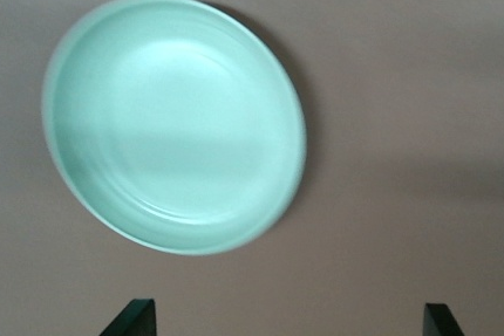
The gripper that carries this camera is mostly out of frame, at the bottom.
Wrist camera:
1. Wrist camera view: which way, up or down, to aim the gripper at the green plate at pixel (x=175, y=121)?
up
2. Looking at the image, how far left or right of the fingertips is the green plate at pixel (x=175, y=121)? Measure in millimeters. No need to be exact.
103 to the left
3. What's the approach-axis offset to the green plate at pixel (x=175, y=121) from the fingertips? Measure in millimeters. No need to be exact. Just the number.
200
